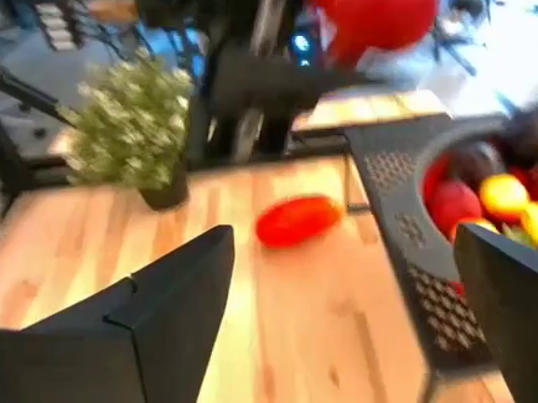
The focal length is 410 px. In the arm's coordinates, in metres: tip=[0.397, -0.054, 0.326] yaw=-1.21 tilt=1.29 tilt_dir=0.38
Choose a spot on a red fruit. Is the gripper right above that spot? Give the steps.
Red fruit: pixel (454, 205)
Spot straight below the gripper: below the picture
Error right in the picture ≈ 0.081 m
Error up in the picture ≈ 0.141 m
Picture right, in the arm's axes = (cos(yaw), sin(yaw)) = (cos(-1.21), sin(-1.21)) = (0.353, -0.936)
Picture up, in the arm's axes = (-sin(yaw), cos(yaw)) = (0.936, 0.353)
Move = error right × picture right + error up × picture up = 0.081 × (0.353, -0.936) + 0.141 × (0.936, 0.353) = (0.161, -0.026) m
Target = tip + move = (0.397, -0.054) + (0.161, -0.026) = (0.558, -0.080) m
Length of the move = √(0.161² + (-0.026)²) = 0.163 m
Lined up (within 0.02 m)? 0.163 ≥ 0.02, so no
